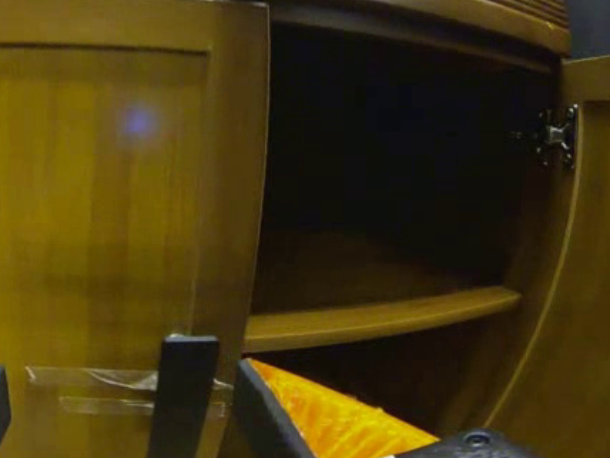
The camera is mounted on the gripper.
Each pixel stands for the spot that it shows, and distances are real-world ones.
Question: Checking: how far is the point at (174, 237) from the point at (33, 179)? A rough figure will do. Write numbers in words.
Answer: Eight centimetres.

Question: How far does the point at (49, 277) lie from the point of view of this shot? A rough figure will do. Write numbers in words.
Answer: Twenty centimetres.

Question: Let me know the depth of the point at (4, 216). A rough figure will do. Write numbers in words.
Answer: Eighteen centimetres.

